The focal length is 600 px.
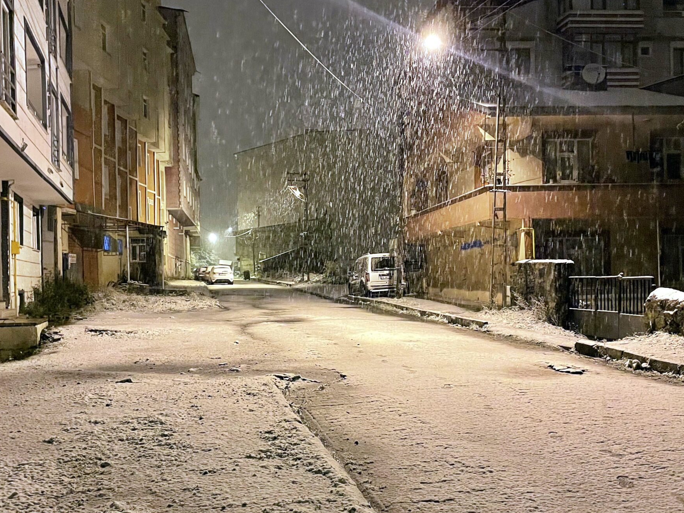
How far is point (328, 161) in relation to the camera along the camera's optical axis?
208ft

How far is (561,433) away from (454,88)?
27055mm

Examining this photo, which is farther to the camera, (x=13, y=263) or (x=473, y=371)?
(x=13, y=263)

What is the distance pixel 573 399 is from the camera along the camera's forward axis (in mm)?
6519

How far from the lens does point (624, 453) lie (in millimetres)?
4510

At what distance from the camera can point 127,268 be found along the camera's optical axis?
32.4 m

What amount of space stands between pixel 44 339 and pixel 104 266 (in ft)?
60.4

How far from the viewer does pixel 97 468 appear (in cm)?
375

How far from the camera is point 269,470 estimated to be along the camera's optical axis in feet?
12.5

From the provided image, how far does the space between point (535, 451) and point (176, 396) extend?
353 centimetres

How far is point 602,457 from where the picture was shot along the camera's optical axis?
4402 mm

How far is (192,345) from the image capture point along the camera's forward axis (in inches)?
432

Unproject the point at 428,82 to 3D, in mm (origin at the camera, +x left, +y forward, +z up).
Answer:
(-4418, 31845, 9032)

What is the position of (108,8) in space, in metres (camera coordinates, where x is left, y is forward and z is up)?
(10.61, 26.80, 11.21)

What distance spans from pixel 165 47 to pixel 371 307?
90.0 ft

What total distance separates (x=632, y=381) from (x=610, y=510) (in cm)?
495

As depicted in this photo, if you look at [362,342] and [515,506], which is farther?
[362,342]

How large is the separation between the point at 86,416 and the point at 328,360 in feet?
15.3

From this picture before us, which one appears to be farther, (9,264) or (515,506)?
(9,264)

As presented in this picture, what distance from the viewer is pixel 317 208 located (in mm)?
62989

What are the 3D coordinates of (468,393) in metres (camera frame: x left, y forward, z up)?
(-1.41, 6.77, -1.54)

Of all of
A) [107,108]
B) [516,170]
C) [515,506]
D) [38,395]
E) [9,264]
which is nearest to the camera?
[515,506]

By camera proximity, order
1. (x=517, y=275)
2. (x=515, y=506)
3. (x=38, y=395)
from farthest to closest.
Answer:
(x=517, y=275) → (x=38, y=395) → (x=515, y=506)
